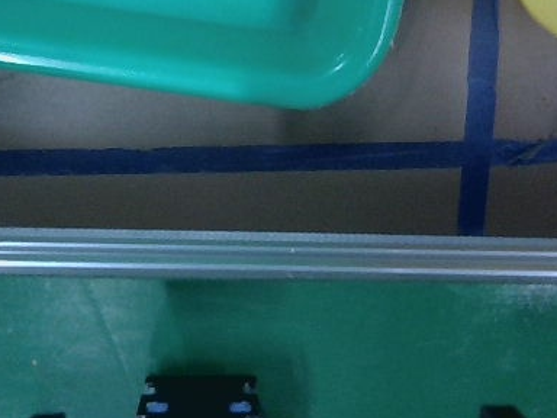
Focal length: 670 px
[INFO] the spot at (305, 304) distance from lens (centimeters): 18.4
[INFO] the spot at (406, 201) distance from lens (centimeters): 25.0
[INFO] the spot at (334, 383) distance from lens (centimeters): 19.3
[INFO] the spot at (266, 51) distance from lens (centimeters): 21.5
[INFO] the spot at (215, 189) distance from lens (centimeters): 24.4
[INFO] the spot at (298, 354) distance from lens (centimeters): 19.0
